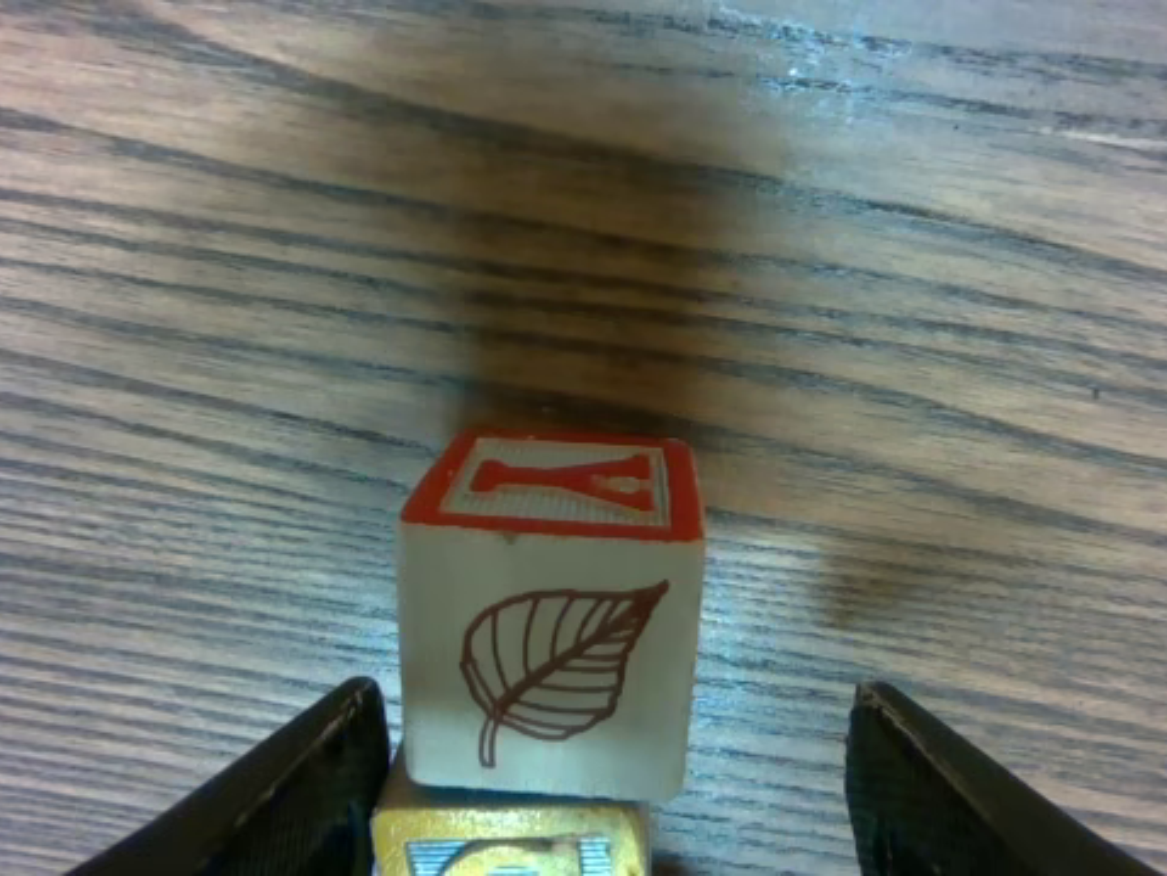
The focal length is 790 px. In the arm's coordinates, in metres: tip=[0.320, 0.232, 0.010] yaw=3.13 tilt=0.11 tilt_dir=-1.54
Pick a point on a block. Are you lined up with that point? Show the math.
Block: pixel (553, 548)
Spot straight below the gripper: (611, 724)
Error right in the picture: about -0.005 m
Error up in the picture: about 0.030 m
Picture right, in the arm's axes = (cos(yaw), sin(yaw)) = (cos(3.13), sin(3.13)) = (-1.000, 0.012)
Picture up, in the arm's axes = (-sin(yaw), cos(yaw)) = (-0.012, -1.000)
Move = error right * picture right + error up * picture up = -0.005 * (-1.000, 0.012) + 0.030 * (-0.012, -1.000) = (0.005, -0.030) m
New position = tip + move = (0.320, 0.232) + (0.005, -0.030) = (0.325, 0.202) m
Length of the move = sqrt(0.005^2 + (-0.030)^2) = 0.030 m
Lined up (within 0.02 m)? 0.030 >= 0.02, so no
